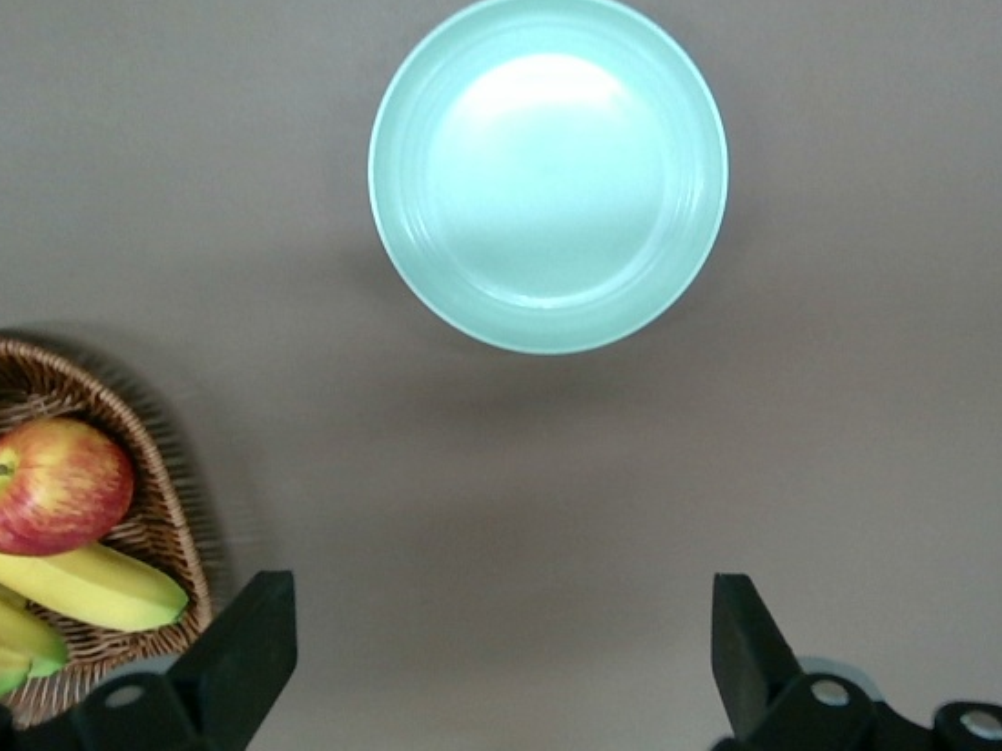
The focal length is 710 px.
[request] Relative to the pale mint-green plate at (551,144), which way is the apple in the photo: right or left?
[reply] Left
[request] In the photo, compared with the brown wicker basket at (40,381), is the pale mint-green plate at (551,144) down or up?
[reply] Up
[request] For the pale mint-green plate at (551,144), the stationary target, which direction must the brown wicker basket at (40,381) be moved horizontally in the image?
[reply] Right
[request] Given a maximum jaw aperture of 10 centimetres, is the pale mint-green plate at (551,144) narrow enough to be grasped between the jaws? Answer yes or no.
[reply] No
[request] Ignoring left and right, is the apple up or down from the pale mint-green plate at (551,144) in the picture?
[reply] Down
